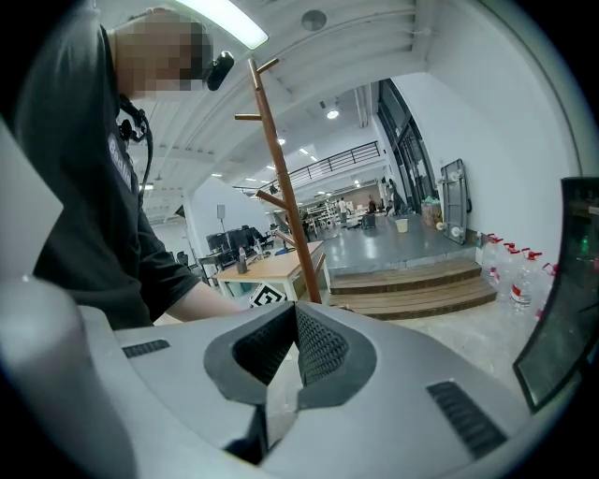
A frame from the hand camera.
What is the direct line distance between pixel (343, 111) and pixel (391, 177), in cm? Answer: 373.0 centimeters or so.
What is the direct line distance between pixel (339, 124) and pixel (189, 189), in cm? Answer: 691.0 centimeters or so.
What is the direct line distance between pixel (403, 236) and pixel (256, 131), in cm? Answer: 336.2 centimeters or so.
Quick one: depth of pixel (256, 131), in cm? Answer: It's about 203.9 centimeters away.
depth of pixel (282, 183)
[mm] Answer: Its depth is about 350 millimeters.
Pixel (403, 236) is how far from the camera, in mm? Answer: Approximately 2439 millimeters.
